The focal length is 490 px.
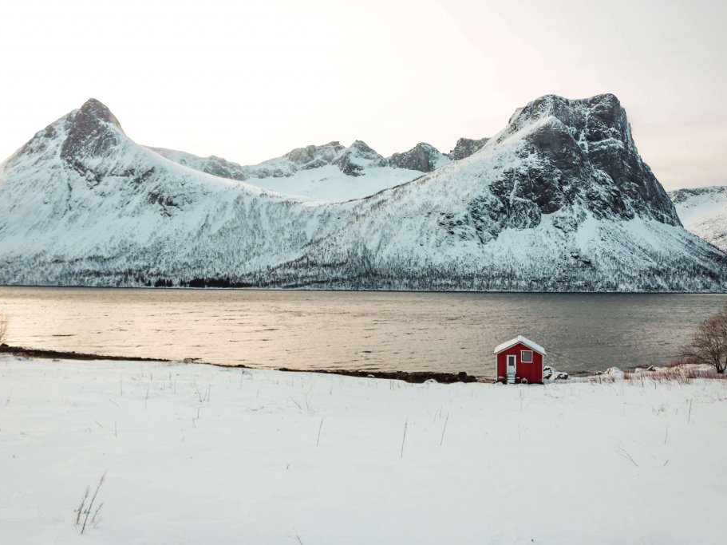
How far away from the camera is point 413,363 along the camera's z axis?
1797 inches

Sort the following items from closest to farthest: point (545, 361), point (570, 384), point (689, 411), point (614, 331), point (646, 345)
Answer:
point (689, 411) → point (570, 384) → point (545, 361) → point (646, 345) → point (614, 331)

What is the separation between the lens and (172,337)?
205 ft

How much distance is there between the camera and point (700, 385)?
74.6 feet

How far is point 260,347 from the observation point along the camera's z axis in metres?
55.2

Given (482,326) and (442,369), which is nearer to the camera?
(442,369)

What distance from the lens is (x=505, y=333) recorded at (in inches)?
2726

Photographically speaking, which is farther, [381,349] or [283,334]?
[283,334]

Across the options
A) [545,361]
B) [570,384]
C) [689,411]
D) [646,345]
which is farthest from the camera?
[646,345]

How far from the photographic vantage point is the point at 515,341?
3130cm

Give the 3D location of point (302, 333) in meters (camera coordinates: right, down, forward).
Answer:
(-8.57, 8.46, 68.56)

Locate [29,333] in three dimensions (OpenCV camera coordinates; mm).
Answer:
(-42631, 7854, 62032)

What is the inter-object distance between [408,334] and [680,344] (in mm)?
33722

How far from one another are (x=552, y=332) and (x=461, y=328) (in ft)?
43.4

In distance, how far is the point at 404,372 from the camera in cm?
3896

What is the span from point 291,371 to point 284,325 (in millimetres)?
45736

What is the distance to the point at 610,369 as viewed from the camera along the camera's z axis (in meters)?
37.2

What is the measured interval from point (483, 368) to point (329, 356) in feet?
50.3

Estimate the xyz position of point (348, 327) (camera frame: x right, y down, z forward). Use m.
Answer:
(-2.37, 8.54, 76.40)

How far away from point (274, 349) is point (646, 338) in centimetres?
5039

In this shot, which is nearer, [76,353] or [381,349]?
[76,353]

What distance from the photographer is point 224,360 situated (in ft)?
151

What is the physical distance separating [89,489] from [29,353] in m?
35.5
